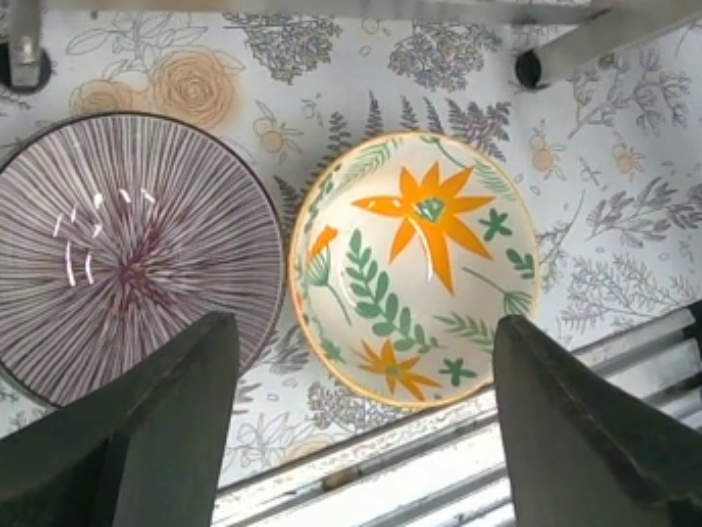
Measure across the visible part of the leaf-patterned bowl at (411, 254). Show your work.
True span ≈ 12.0 cm
Edges: (338, 377), (481, 156)
Apparent span = √((481 − 338)² + (377 − 156)²) = 263 px
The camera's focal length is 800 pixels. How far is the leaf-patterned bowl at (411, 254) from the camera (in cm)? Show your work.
Distance = focal length × true span / apparent span = 800 × 12.0 / 263 = 36.5 cm
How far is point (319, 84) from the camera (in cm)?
39.5
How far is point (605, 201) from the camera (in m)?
0.462
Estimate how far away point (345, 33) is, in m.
0.402
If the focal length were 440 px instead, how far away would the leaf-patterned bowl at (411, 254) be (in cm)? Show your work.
Distance = focal length × true span / apparent span = 440 × 12.0 / 263 = 20.1 cm
